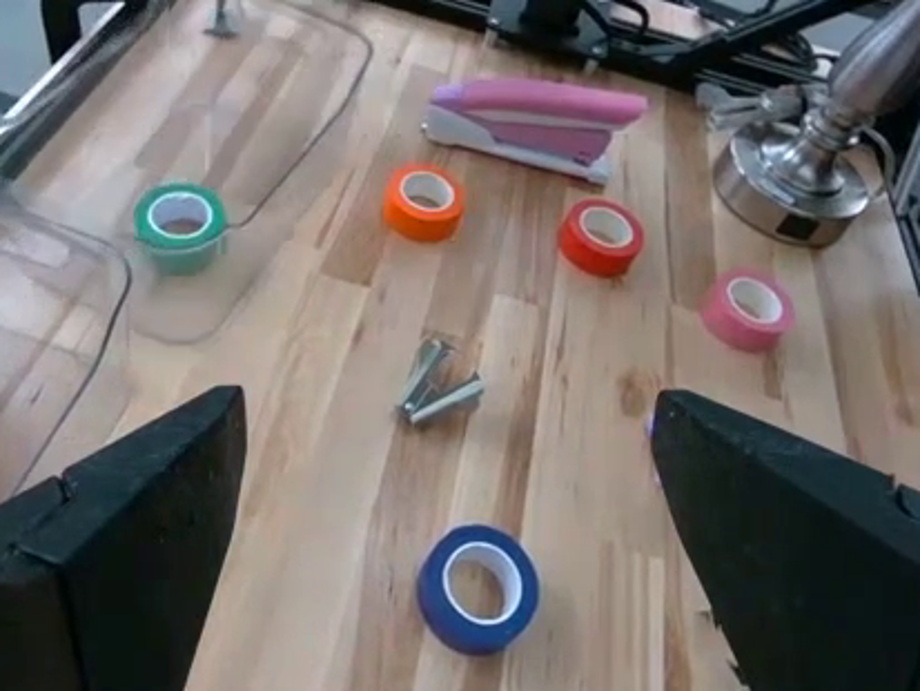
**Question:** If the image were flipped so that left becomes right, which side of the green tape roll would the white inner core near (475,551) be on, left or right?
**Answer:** Left

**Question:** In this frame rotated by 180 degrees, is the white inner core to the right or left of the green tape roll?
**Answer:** Left

